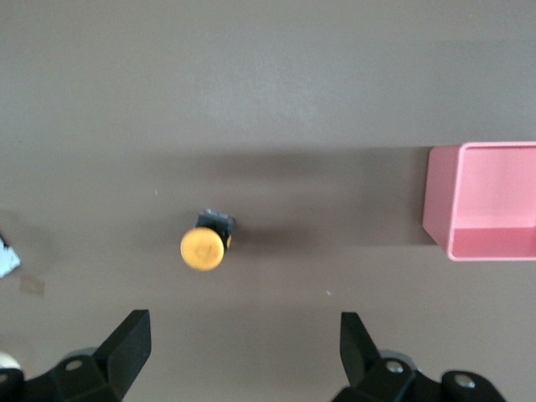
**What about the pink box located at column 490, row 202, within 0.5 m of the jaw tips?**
yes

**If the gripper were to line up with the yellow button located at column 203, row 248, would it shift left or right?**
left

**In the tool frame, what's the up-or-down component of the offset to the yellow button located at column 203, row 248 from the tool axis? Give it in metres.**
up by 0.004 m

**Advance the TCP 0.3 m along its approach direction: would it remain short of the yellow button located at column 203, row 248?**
no

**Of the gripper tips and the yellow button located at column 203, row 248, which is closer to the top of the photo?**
the yellow button located at column 203, row 248

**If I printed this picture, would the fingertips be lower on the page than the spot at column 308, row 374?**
no

